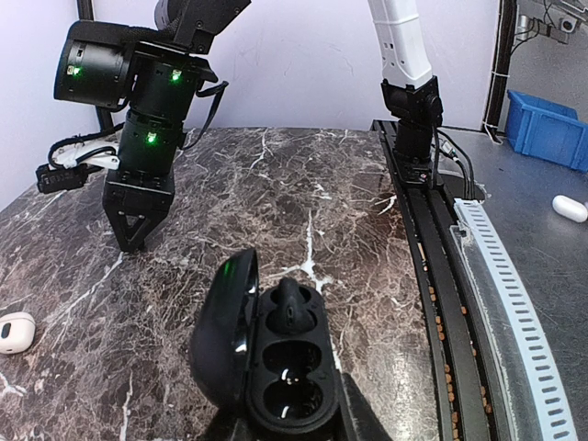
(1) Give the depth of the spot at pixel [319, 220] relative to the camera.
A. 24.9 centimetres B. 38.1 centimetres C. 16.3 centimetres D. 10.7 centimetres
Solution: B
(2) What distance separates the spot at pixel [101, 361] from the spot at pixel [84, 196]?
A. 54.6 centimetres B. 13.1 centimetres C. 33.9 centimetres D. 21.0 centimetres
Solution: C
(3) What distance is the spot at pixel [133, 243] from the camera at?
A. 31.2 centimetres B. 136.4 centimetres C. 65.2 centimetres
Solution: A
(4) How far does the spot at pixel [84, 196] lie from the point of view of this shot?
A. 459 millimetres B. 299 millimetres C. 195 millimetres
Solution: A
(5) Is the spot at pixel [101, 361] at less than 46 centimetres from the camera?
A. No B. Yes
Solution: B
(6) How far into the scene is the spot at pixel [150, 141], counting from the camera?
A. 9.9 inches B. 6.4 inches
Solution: A
